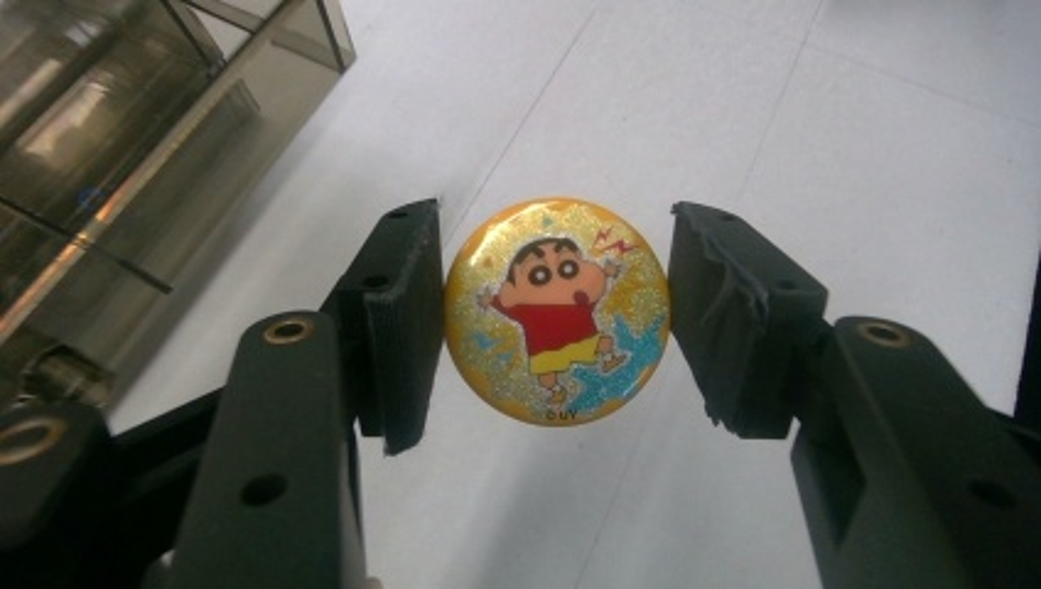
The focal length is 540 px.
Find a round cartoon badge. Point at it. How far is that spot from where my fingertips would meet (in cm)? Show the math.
Where the fingertips would meet: pixel (544, 271), depth ≈ 10.8 cm
Round cartoon badge: pixel (558, 288), depth ≈ 9.3 cm
Forward = object depth − fingertip depth = 9.3 − 10.8 = -1.5 cm
Right of the fingertips ≈ 0.2 cm
Down from the fingertips ≈ 0.4 cm
Total distance = √(forward² + right² + down²) = √((-1.5)² + 0.2² + 0.4²) = 1.6 cm
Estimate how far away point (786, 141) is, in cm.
21.9
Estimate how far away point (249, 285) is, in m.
0.195
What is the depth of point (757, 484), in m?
0.169
